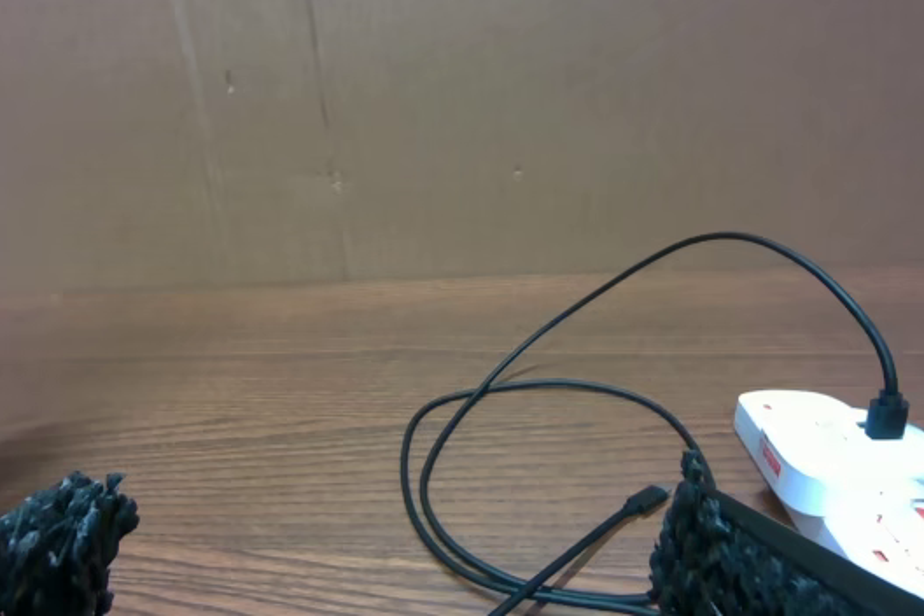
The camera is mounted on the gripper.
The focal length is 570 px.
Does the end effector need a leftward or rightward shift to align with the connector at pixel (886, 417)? Relative to my fingers, the connector at pixel (886, 417) is on my right.
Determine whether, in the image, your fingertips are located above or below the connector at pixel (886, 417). The fingertips appear below the connector at pixel (886, 417) in the image.
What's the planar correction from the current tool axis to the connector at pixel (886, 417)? To line the gripper up with the connector at pixel (886, 417) in its own frame, it should move 22.8 centimetres to the right and 8.8 centimetres down.
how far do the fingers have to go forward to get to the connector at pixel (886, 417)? For the fingertips to be even with the connector at pixel (886, 417), the arm must advance 14.5 centimetres.
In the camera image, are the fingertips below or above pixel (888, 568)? The fingertips appear above pixel (888, 568) in the camera image.
